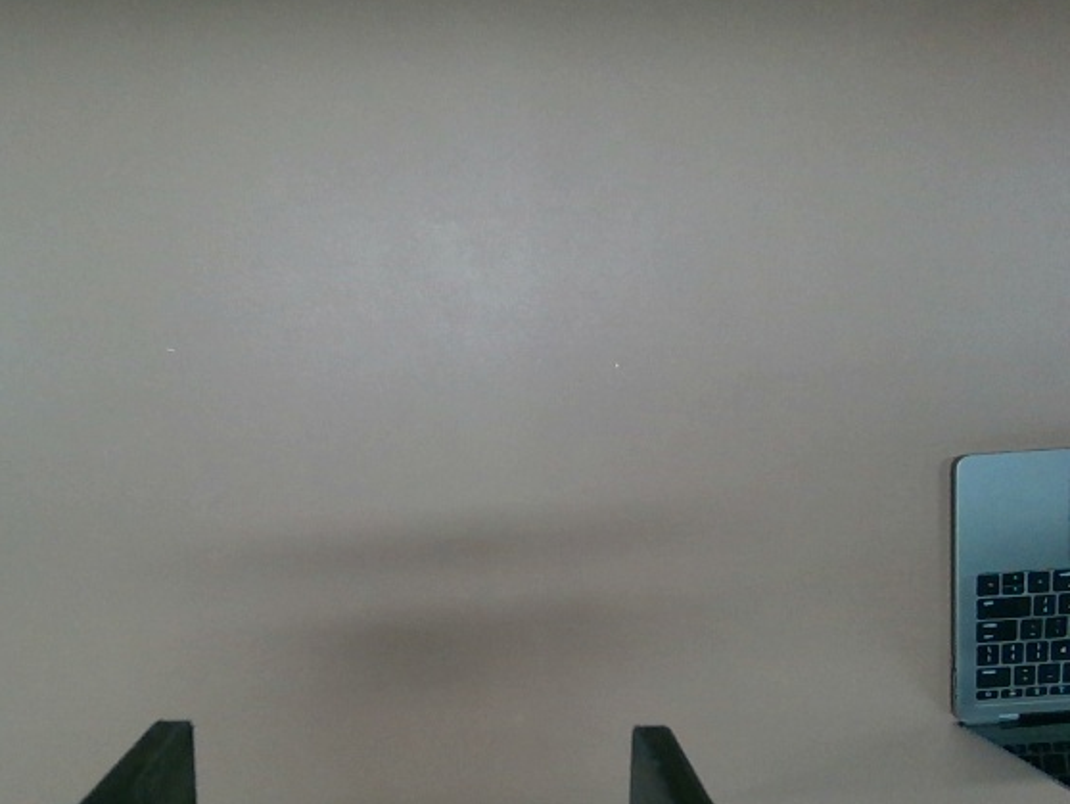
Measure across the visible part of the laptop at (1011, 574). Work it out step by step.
Actual span ≈ 23.6 cm
Opposite edges: (1011, 453), (1011, 753)
Span in the image = 753 − 453 = 300 px
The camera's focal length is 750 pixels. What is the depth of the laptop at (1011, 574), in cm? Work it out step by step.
Distance from the camera = focal length × actual span / span in the image = 750 × 23.6 / 300 = 59.0 cm
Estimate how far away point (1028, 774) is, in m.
0.58
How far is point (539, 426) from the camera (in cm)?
55.3
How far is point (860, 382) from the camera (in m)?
0.55
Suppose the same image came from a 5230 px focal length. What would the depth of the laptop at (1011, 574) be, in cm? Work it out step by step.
Distance from the camera = focal length × actual span / span in the image = 5230 × 23.6 / 300 = 411.4 cm
